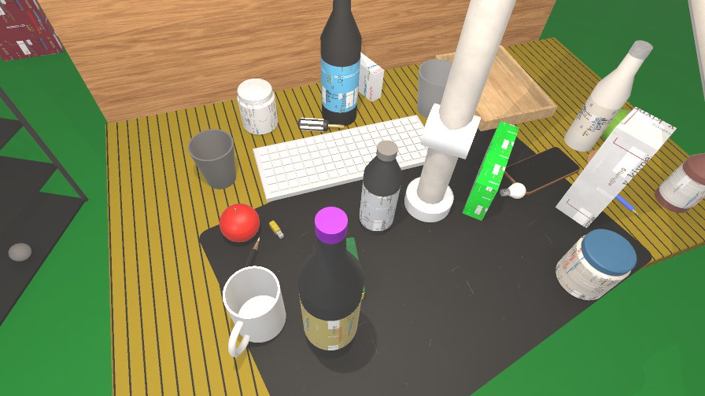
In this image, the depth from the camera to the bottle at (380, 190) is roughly 0.617 m.
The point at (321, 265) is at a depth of 0.415 m.
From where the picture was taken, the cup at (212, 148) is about 0.758 m away.
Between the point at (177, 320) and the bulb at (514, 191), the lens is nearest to the point at (177, 320).
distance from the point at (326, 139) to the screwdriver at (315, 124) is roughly 0.045 m
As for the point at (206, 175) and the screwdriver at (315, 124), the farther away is the screwdriver at (315, 124).
